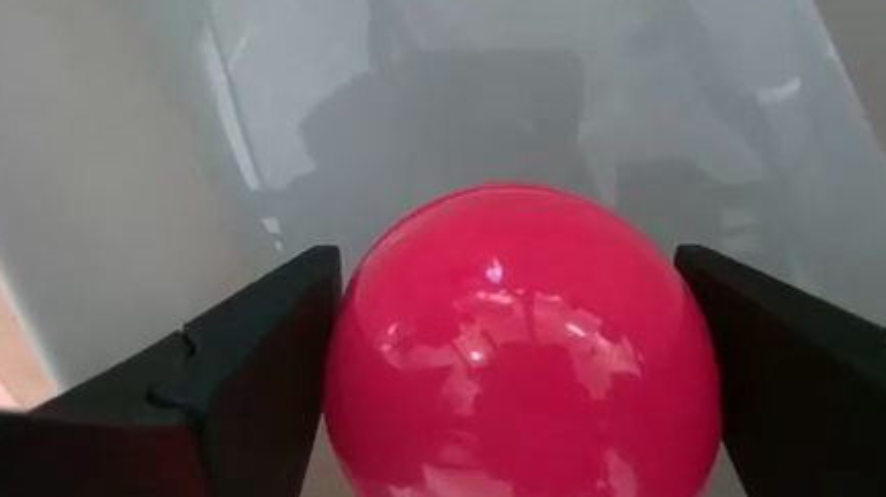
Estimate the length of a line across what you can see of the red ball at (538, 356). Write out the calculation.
Physical size ~ 5.0 cm
Edges: (330, 356), (713, 356)
Size in the image = 713 - 330 = 383 px
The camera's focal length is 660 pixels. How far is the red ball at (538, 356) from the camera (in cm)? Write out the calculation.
Depth = focal length * physical size / size in the image = 660 * 5.0 / 383 = 8.6 cm
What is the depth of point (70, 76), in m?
0.104
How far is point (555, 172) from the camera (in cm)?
12.7
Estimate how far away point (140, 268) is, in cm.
10.2
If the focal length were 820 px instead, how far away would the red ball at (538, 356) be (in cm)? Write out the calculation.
Depth = focal length * physical size / size in the image = 820 * 5.0 / 383 = 10.7 cm
